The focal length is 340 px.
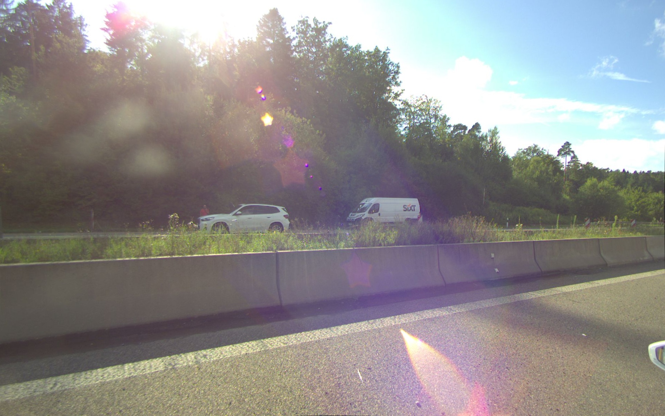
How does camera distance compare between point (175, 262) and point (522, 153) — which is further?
point (522, 153)

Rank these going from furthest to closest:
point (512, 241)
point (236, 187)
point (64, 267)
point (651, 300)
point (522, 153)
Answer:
point (522, 153), point (236, 187), point (512, 241), point (651, 300), point (64, 267)

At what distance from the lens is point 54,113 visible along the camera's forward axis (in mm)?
23427

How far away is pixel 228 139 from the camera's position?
80.3 ft

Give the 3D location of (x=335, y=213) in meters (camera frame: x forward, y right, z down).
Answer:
(30.29, 0.02, 0.22)

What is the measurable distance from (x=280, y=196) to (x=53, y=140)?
15330 millimetres

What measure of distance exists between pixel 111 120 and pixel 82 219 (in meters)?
11.9

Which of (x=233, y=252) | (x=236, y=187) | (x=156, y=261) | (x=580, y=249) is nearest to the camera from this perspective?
(x=156, y=261)

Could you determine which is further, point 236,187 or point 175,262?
point 236,187

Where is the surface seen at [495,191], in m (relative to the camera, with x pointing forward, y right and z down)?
(51.80, 24.31, -2.71)

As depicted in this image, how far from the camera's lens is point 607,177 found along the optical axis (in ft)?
203

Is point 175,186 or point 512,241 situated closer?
point 512,241

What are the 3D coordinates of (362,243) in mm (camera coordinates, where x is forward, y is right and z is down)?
(6567, 536, 609)

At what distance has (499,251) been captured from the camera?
814 cm

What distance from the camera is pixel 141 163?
2406 cm

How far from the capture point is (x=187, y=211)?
81.2 feet

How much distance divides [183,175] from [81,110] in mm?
7651

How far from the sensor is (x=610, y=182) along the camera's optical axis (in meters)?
56.6

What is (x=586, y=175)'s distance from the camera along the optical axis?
2314 inches

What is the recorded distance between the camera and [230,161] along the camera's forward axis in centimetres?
2571

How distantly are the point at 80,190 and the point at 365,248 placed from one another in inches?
904

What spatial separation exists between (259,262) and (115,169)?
2371 centimetres

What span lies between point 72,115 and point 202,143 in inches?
334
